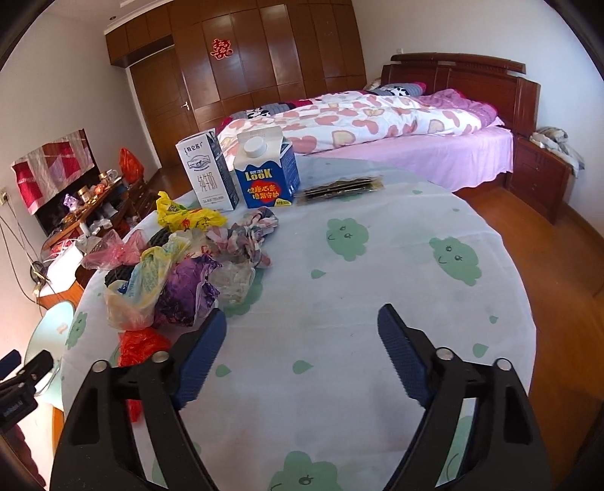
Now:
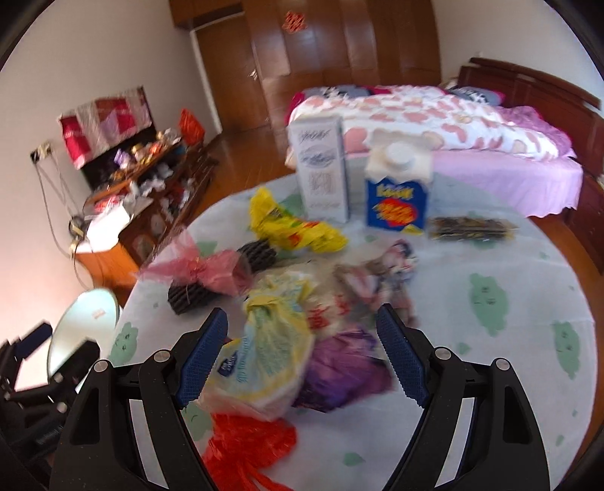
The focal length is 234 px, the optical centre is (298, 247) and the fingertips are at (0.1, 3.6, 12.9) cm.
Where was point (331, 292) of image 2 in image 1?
[198, 245]
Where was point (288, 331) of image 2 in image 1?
[159, 262]
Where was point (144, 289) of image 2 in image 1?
[91, 286]
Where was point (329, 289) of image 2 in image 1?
[198, 243]
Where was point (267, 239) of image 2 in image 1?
[167, 226]
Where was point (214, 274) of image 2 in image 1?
[129, 252]
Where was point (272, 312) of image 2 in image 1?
[153, 256]
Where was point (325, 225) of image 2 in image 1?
[208, 209]
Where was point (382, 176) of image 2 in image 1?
[245, 165]
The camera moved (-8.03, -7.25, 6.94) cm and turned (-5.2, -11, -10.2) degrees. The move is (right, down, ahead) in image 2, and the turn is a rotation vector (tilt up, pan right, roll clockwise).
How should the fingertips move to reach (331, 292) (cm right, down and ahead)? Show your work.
Match in image 1: (198, 245)
Lens distortion: too large to triangulate
Estimated depth ≈ 17.3 cm
Right of the camera = (x - centre x) * depth / focal length = (331 - 298) * 17.3 / 234 = 2.4 cm
Down from the camera = (y - centre y) * depth / focal length = (292 - 247) * 17.3 / 234 = 3.3 cm
Offset = (right, down, depth) - fingertips = (2.4, 3.3, 17.3) - (0.1, 3.6, 12.9) = (2.3, -0.3, 4.4) cm
Is that point where the fingertips would close? no
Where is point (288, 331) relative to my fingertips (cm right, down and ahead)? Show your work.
Match in image 1: (159, 262)
Lens distortion: large, but it has little effect on this depth
With the camera's turn undone = (159, 262) rotated by (5.2, 11, 10.2) degrees = (215, 221)
Shift in y = 221 - 331 = -110 px
Pixels from centre = 221 - 247 = -26 px
Depth = (focal length * move down - pixels from centre * move ahead) / shift = (234 * (-7.25) - (-26) * 6.94) / (-110) = (-1696.5 - (-180.44)) / (-110) = -1516.06 / (-110) = 13.8 cm
Right of the camera = (x - centre x) * depth / focal length = (288 - 298) * 13.8 / 234 = -0.6 cm
Down from the camera = (y - centre y) * depth / focal length = (331 - 247) * 13.8 / 234 = 5.0 cm
Offset = (right, down, depth) - fingertips = (-0.6, 5.0, 13.8) - (0.1, 3.6, 12.9) = (-0.7, 1.4, 0.9) cm
Is that point where the fingertips would close? maybe
